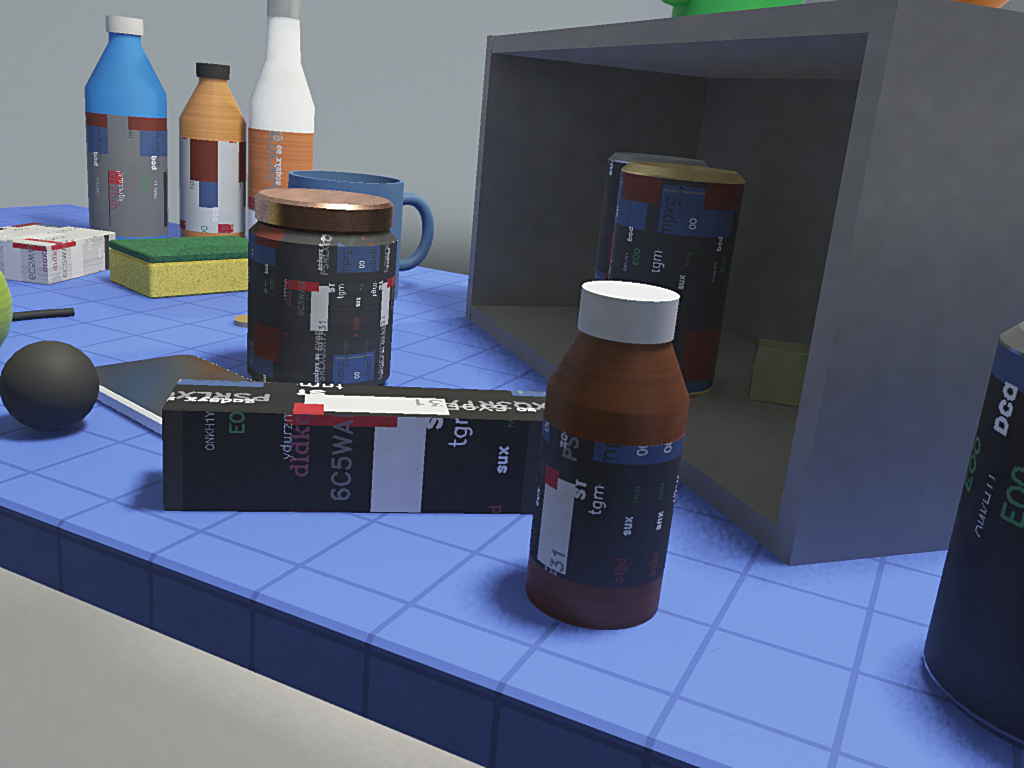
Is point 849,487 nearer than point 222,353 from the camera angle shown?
Yes

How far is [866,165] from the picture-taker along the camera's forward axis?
0.31 meters

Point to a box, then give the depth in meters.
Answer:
(52, 252), 0.687 meters

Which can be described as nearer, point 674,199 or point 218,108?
point 674,199

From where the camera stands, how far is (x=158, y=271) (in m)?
0.67

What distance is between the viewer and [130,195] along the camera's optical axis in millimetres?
820

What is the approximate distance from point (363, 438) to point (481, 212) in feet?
1.18

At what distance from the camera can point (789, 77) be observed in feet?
2.00

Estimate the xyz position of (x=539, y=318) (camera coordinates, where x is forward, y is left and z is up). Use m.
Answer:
(0.681, -0.020, 0.047)

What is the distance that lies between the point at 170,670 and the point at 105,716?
0.15m

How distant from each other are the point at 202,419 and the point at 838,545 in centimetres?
24.3

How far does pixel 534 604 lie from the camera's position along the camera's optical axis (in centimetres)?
30.9

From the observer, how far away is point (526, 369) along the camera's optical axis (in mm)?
587

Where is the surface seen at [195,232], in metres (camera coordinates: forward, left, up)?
(0.896, 0.301, 0.144)

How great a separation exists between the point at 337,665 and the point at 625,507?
0.10 m

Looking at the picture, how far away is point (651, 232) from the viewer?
487 millimetres

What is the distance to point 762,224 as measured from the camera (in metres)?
0.65

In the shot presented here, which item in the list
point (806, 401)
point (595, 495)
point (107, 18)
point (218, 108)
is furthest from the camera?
point (218, 108)
